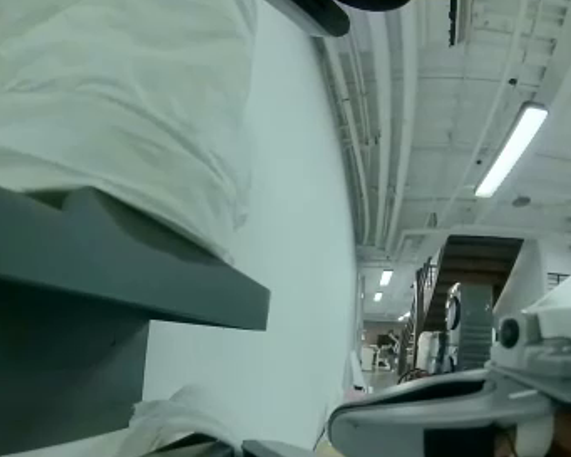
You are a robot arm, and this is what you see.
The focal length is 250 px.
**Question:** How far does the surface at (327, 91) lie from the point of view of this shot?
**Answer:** 165.1cm

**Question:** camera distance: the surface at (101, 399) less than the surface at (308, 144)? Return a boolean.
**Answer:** True

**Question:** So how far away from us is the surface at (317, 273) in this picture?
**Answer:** 79.2cm

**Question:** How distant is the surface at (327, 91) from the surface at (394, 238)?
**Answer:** 295.1cm

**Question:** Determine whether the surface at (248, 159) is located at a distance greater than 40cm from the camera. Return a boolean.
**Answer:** False

